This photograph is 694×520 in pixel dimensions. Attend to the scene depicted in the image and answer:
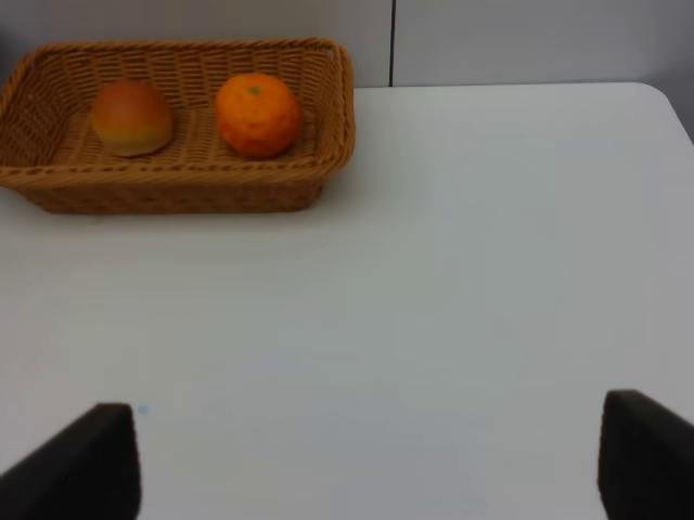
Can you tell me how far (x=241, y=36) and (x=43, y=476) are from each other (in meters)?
0.581

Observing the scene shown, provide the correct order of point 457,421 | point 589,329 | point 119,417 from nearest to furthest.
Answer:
point 119,417
point 457,421
point 589,329

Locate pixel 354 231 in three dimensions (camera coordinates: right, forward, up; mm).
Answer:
(7, 528, 27)

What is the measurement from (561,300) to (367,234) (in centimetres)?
15.6

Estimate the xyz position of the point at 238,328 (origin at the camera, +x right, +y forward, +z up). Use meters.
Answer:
(-0.077, 0.464, -0.046)

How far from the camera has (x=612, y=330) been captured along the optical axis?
0.452 meters

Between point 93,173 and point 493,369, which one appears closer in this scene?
point 493,369

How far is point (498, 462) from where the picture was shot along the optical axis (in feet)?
1.279

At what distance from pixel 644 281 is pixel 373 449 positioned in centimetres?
23.9

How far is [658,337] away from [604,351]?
40 millimetres

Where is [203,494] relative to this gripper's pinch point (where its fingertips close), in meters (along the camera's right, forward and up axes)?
(-0.087, 0.263, -0.103)

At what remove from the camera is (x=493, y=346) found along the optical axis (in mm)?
447

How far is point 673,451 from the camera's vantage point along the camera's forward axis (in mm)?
94

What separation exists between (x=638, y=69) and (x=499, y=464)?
450mm

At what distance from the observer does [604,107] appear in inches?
24.82

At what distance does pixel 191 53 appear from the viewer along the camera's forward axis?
0.602m

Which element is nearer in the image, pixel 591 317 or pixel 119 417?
pixel 119 417

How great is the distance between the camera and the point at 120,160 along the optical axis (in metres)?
0.578

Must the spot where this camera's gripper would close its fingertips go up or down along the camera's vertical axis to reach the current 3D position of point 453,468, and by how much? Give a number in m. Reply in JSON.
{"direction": "down", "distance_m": 0.090}

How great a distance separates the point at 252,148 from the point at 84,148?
6.39 inches

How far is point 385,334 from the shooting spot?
1.497ft

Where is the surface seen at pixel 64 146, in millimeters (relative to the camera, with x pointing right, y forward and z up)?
(-253, 595, 106)

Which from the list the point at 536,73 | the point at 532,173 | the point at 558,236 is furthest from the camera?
the point at 536,73

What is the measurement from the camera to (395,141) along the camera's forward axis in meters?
0.607

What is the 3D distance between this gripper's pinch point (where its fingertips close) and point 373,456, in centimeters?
28.8

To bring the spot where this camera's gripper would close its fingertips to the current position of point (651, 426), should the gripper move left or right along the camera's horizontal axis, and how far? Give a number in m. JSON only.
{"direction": "right", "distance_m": 0.042}

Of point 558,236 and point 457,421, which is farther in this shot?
point 558,236
